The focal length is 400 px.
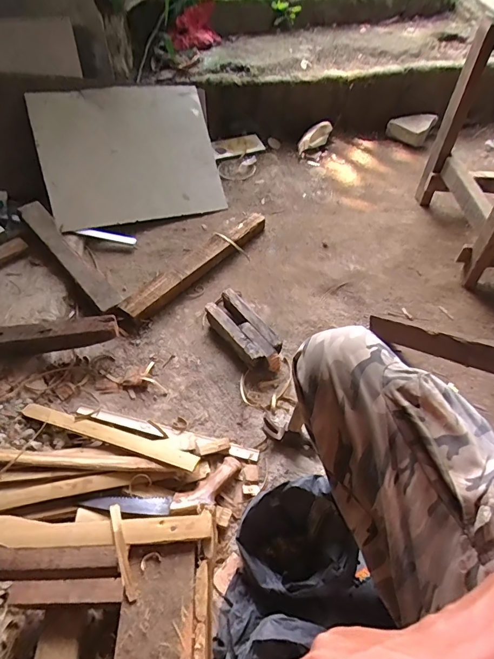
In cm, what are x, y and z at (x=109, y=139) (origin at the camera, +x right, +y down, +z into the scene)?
(-42.8, -59.3, 125.6)

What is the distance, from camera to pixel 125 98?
126.2 centimetres

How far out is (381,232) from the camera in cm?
127.9

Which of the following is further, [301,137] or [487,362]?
[301,137]

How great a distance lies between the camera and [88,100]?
124.6 cm

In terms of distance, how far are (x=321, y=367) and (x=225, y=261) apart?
749mm

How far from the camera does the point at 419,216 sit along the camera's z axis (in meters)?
1.334

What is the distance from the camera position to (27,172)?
128.3 cm

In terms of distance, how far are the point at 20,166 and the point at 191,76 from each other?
680 mm

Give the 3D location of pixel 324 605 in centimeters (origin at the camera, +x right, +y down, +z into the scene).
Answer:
(11.9, 42.1, 61.5)

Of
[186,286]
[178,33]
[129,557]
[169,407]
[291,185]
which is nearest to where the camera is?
[129,557]

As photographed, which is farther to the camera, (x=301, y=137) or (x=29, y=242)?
(x=301, y=137)

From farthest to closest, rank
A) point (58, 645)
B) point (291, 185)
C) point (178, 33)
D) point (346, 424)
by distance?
point (178, 33) > point (291, 185) > point (58, 645) > point (346, 424)

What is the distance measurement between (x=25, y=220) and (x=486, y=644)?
4.148ft

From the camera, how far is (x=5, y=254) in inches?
42.69

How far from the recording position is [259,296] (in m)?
1.098

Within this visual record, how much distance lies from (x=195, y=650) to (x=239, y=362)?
63.4 cm

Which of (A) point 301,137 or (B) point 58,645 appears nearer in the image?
(B) point 58,645

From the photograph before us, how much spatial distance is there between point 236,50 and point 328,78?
39.6cm

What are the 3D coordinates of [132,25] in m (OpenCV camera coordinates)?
(-0.428, -1.137, 1.506)

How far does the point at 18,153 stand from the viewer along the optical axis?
125.4 cm

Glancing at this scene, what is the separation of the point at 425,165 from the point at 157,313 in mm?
1152

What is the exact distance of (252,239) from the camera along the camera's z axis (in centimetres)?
123.1
